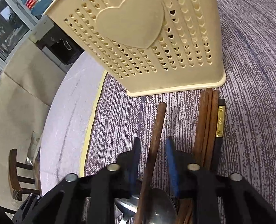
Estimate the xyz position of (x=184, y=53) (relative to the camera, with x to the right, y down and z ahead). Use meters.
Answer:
(0.040, -0.052, 0.112)

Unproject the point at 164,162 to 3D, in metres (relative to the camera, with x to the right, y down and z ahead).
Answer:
(0.025, 0.050, 0.134)

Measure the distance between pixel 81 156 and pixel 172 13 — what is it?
0.209 meters

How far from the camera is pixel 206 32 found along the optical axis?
8.6cm

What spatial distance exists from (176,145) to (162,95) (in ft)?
0.217

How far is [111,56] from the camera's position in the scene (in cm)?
13.5

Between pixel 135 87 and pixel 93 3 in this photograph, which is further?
pixel 135 87

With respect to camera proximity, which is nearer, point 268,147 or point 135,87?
point 268,147

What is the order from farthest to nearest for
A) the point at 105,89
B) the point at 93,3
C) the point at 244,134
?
1. the point at 105,89
2. the point at 244,134
3. the point at 93,3

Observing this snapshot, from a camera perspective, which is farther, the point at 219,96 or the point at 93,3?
the point at 219,96

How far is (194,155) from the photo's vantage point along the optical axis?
0.116 m

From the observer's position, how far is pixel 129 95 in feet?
0.647

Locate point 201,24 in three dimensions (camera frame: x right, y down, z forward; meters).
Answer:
(0.045, -0.064, 0.081)

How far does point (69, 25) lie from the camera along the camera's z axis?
3.99 inches

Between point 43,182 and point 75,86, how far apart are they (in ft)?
0.754

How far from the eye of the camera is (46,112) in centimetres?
92.4

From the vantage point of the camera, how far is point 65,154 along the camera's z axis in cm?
21.8

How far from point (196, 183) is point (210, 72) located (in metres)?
0.108

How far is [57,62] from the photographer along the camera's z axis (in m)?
0.929

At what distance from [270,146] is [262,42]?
5.88 inches

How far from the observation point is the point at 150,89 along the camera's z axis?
0.178 meters

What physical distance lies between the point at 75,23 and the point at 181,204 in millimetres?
183

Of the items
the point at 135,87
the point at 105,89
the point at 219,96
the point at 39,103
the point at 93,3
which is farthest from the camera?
the point at 39,103
